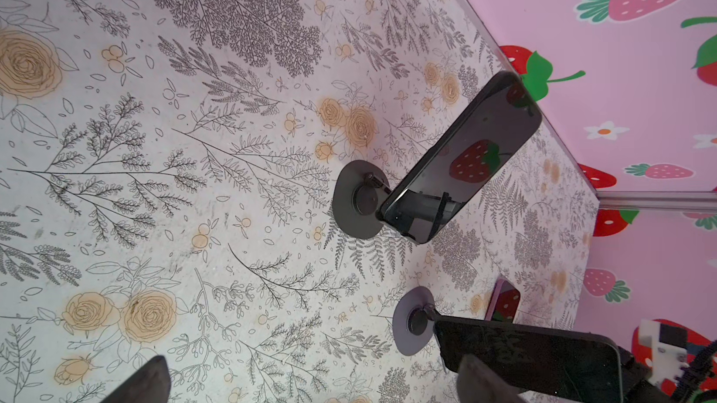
Would translating the round-based stand seen at (x=410, y=321) in the image's +x direction increase its horizontal distance from the gripper? Answer yes or no.
yes
Relative to the camera, is the dark phone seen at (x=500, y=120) closer or farther than the round-based stand seen at (x=410, y=321)?
closer
With the dark phone as the fixed target, is the round-based stand seen at (x=410, y=321) moved down or up in the image?
up
Does the gripper lie to the right of the dark phone in the frame? Answer yes or no.
no
